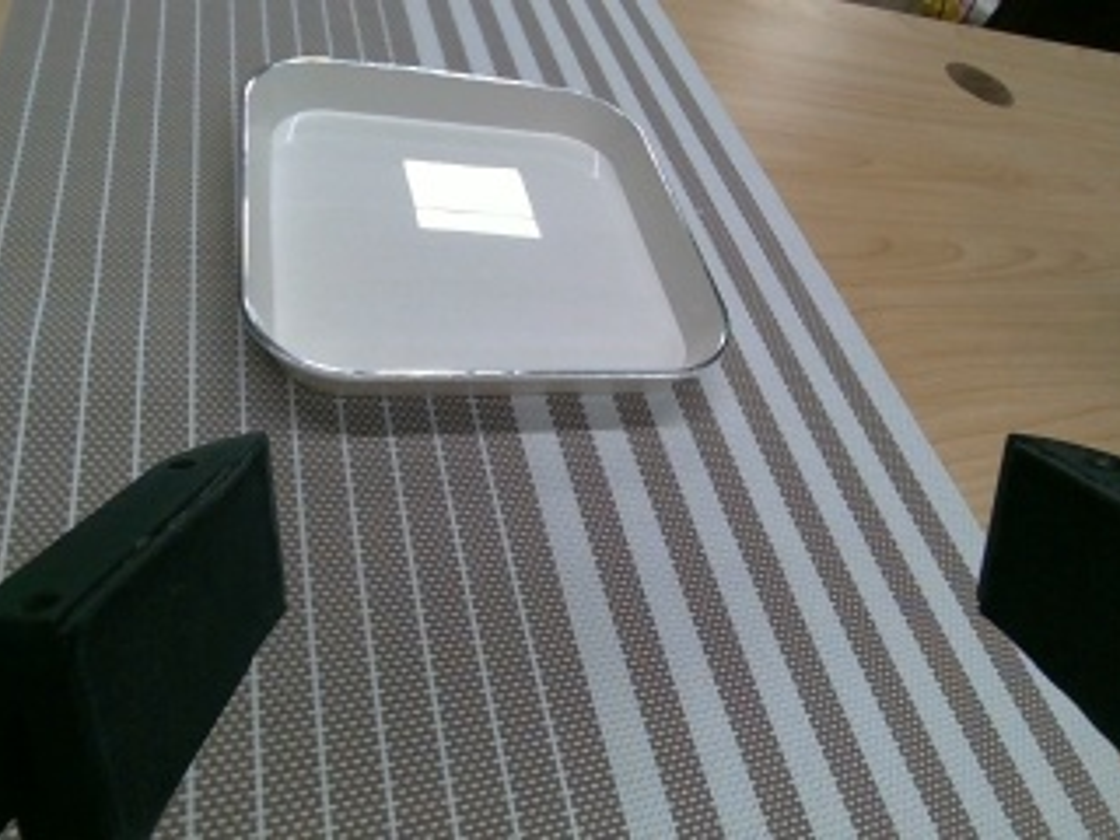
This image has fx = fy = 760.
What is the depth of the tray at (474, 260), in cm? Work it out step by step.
Real size ≈ 15.2 cm
Opposite edges: (243, 225), (684, 225)
Apparent size = 684 − 243 = 441 px
Depth = focal length × real size / apparent size = 760 × 15.2 / 441 = 26.2 cm
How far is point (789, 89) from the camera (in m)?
0.410
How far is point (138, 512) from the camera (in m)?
0.070
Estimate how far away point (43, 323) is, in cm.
20.1
